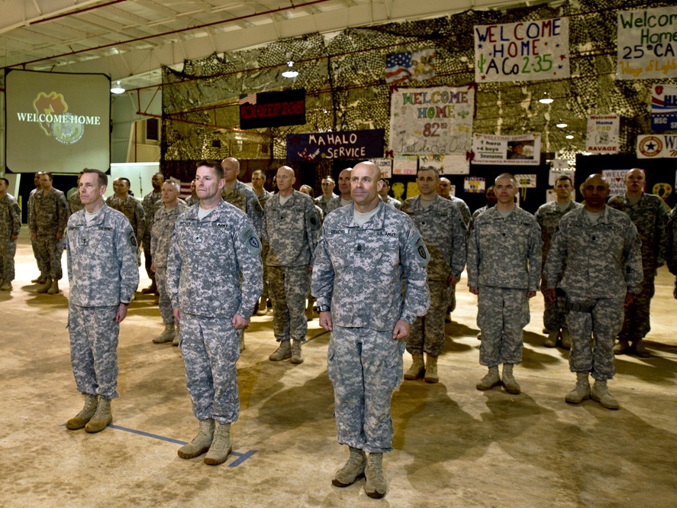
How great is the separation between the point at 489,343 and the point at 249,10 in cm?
1195

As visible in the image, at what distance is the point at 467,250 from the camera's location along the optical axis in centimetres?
508

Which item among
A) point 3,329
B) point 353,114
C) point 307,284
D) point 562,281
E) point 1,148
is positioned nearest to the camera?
point 562,281

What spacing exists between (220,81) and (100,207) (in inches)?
313

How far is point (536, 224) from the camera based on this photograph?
483 centimetres

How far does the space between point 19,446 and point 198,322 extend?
55.1 inches

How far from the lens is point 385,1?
11.0 m

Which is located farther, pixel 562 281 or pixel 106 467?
pixel 562 281

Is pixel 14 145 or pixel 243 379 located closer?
pixel 243 379

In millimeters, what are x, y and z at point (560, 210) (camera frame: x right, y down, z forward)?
(2470, -484, 6618)

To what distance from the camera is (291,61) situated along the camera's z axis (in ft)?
34.2

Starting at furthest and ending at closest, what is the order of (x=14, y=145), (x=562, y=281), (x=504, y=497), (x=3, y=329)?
(x=14, y=145), (x=3, y=329), (x=562, y=281), (x=504, y=497)

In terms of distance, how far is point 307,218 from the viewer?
5769 millimetres

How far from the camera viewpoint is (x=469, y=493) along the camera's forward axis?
124 inches

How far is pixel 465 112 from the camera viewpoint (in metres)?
8.62

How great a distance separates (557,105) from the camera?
8.47 meters

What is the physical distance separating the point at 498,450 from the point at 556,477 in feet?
1.44

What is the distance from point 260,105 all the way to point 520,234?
6.95 m

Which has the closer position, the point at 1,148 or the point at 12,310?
the point at 12,310

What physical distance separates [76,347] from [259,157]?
7.61 metres

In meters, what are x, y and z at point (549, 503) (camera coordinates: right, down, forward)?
(1.08, 1.27, 3.04)

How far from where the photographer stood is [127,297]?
12.8 feet

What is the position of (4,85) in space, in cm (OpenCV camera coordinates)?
(-835, -422, 1505)
